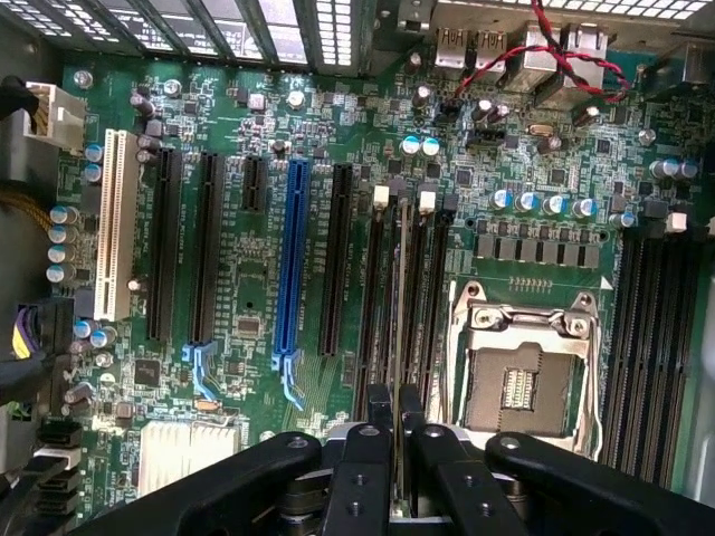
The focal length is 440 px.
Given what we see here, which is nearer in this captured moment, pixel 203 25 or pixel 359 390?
pixel 203 25

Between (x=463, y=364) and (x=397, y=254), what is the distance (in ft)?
0.206

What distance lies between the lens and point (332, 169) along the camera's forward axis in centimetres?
21.0

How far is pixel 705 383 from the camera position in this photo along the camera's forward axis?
0.215 metres

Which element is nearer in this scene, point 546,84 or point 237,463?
point 237,463

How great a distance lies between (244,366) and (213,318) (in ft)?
0.090

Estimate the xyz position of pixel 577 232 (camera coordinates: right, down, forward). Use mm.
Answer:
(108, -20, 213)

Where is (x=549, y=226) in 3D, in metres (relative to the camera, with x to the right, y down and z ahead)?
(0.093, -0.023, 0.213)

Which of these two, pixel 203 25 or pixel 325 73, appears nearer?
pixel 203 25

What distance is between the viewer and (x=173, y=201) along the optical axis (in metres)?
0.205

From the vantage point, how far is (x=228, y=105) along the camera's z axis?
207 mm

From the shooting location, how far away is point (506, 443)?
0.345 feet

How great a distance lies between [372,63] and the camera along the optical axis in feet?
0.692

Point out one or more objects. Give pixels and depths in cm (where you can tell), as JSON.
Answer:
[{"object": "processor socket", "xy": [525, 373], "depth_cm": 21.5}, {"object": "ram", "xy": [399, 325]}]

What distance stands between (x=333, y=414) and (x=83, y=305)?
130 millimetres

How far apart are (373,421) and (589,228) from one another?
0.154 meters

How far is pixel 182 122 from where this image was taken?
20.7 centimetres

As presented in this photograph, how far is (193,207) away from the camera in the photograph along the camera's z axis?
20.9cm
